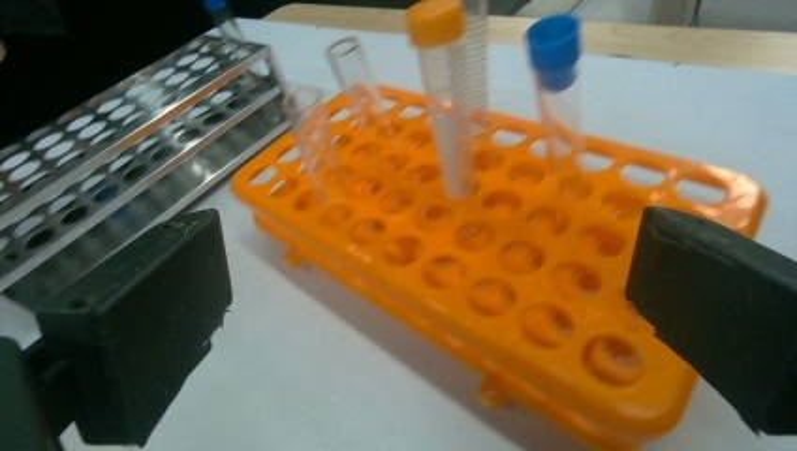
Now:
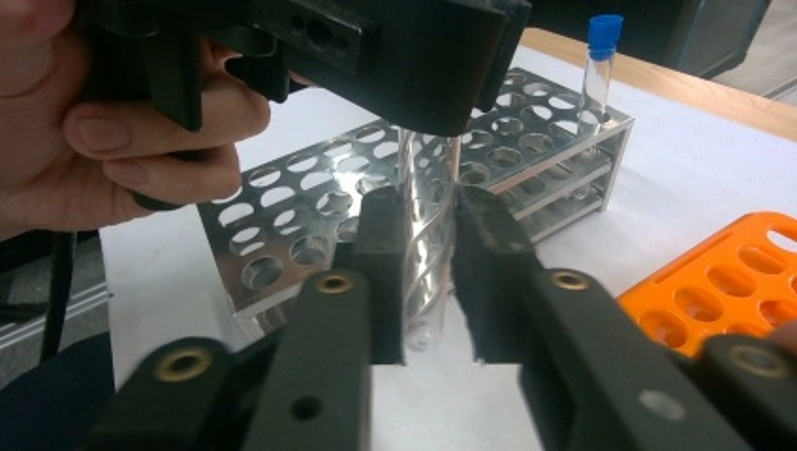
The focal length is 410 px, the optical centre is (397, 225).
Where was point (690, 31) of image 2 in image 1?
out of view
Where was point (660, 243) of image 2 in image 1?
hidden
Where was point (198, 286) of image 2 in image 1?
out of view
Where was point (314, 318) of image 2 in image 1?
on the gripper
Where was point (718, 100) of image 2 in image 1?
hidden
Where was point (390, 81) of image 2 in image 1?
moved
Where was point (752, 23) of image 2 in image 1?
out of view
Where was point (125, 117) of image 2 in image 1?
out of view
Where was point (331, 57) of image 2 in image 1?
moved
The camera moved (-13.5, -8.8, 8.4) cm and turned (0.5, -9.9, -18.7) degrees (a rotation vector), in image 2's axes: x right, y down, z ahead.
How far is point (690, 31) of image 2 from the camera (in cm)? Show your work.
In image 1: out of view, so can't triangulate
Depth by eye ≈ 129.6 cm
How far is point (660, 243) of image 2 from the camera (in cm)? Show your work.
In image 1: hidden, so can't triangulate
Depth by eye ≈ 26.4 cm
